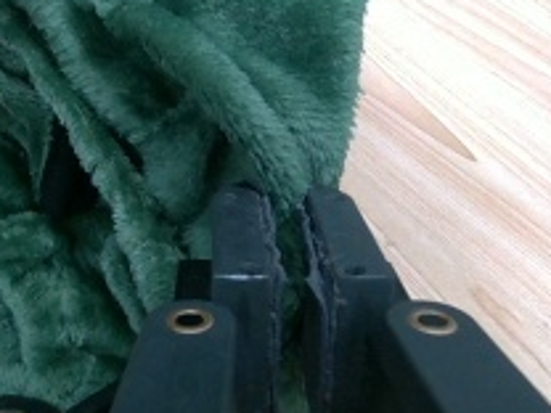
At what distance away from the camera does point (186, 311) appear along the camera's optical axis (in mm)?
70

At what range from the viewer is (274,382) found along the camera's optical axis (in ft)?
0.267

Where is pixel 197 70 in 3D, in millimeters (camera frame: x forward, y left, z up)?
(94, 13, 23)

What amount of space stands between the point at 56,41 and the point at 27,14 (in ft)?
0.041

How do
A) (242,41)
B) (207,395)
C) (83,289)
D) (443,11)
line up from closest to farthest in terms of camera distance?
(207,395) → (242,41) → (83,289) → (443,11)

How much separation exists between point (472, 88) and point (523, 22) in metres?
0.065

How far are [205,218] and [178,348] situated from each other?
0.164 ft

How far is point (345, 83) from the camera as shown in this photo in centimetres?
10.4

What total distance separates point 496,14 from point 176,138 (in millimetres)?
260

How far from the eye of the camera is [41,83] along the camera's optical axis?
0.139 meters

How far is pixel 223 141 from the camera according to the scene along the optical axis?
0.348ft

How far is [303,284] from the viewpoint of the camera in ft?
0.307

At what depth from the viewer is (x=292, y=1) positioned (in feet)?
0.323

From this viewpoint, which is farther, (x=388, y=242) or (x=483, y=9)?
(x=483, y=9)

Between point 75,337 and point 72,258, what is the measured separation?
0.025 m

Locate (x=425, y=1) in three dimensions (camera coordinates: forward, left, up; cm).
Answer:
(31.2, -7.9, 11.0)

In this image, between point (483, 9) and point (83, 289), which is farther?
point (483, 9)

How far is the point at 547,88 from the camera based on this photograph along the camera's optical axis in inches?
11.56

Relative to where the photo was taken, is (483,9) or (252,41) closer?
(252,41)

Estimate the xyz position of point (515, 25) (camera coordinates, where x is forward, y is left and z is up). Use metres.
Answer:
(0.315, -0.127, 0.097)

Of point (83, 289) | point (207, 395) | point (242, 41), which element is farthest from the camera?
point (83, 289)

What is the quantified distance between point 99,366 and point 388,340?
0.113 m

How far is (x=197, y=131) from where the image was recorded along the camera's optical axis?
0.111 meters
